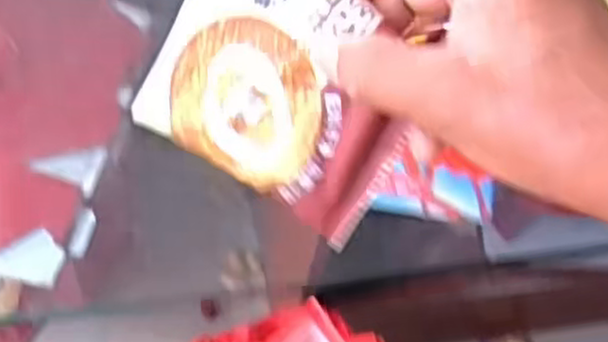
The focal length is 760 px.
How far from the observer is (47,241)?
67.4 cm

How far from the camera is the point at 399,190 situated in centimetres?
42.6

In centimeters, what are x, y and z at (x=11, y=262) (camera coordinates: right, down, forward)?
(-25.6, 8.0, 64.3)

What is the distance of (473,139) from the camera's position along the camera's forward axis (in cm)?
23.7

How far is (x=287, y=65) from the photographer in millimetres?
284

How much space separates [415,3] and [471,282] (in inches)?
24.02

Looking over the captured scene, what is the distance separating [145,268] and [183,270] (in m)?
0.048

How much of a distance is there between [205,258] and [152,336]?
11.5cm

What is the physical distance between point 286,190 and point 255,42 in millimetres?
58

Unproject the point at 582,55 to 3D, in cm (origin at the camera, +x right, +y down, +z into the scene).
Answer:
(7.8, -3.2, 22.6)

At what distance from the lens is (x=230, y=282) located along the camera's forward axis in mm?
878

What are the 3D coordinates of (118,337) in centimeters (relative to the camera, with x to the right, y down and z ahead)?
(-22.1, 19.9, 87.7)

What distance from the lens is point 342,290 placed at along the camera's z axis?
32.37 inches

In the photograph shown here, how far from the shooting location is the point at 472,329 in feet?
2.970

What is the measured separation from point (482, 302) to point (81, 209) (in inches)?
18.06

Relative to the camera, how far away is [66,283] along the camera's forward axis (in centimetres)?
85.9

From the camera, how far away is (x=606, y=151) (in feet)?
0.728
